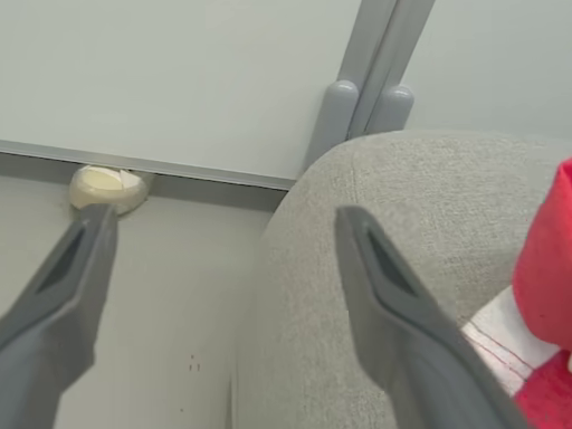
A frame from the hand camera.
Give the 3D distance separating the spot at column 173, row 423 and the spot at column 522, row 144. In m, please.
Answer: Somewhere around 0.401 meters.
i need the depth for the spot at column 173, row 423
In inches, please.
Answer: Approximately 21.6 inches.
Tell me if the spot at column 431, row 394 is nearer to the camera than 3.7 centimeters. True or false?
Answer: False
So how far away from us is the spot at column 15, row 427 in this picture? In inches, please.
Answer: The depth is 2.6 inches.
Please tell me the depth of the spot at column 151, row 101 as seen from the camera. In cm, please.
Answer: About 64.4 centimeters from the camera.
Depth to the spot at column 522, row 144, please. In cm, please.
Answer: 39.9 centimeters, roughly.
